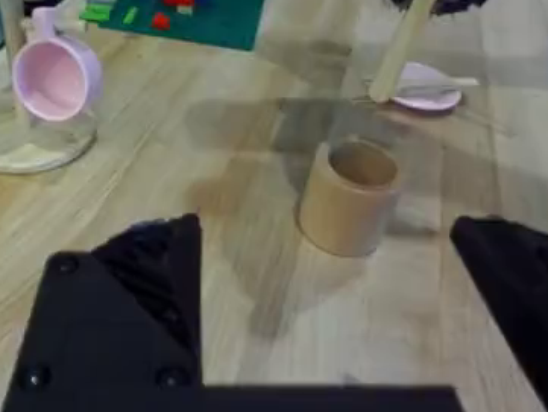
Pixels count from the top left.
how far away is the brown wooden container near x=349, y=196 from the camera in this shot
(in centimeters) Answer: approx. 34 centimeters
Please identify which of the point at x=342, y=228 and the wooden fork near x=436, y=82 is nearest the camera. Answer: the point at x=342, y=228
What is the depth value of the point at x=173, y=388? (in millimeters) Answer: approx. 98 millimeters
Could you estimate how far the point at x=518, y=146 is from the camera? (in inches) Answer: approx. 20 inches
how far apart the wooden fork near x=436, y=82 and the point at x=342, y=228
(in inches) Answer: approx. 10 inches
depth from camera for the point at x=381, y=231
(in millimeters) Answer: approx. 374 millimeters
